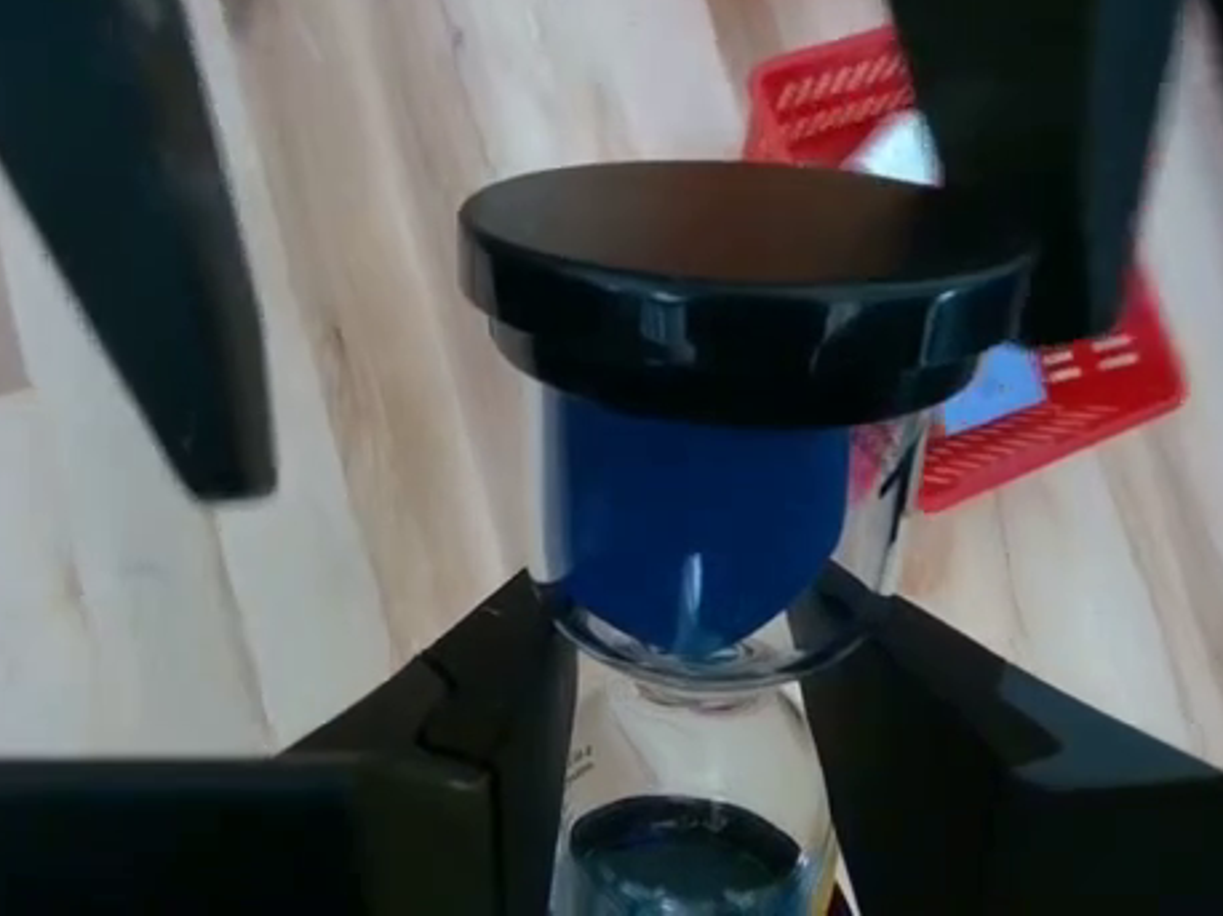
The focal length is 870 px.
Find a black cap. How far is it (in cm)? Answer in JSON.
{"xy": [730, 292], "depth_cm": 5.2}
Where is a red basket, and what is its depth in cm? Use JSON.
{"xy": [826, 89], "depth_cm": 29.7}
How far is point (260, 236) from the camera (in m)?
0.296
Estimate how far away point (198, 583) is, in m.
0.282
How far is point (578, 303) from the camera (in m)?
0.055
